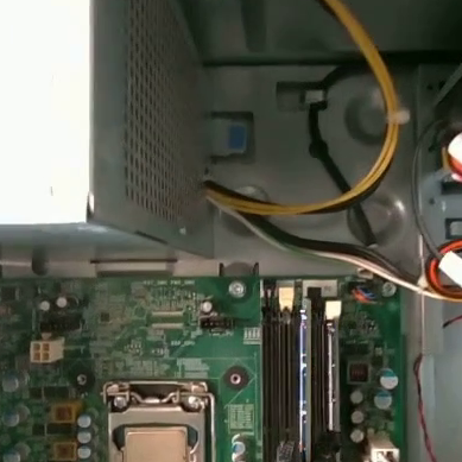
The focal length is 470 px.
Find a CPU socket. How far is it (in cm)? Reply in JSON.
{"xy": [162, 423], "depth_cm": 22.3}
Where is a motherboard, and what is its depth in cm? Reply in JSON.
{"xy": [77, 403], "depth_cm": 22.5}
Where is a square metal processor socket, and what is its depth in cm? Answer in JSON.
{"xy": [156, 450], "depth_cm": 22.2}
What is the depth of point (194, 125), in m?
0.19
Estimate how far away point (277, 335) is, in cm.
22.3
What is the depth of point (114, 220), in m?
0.10
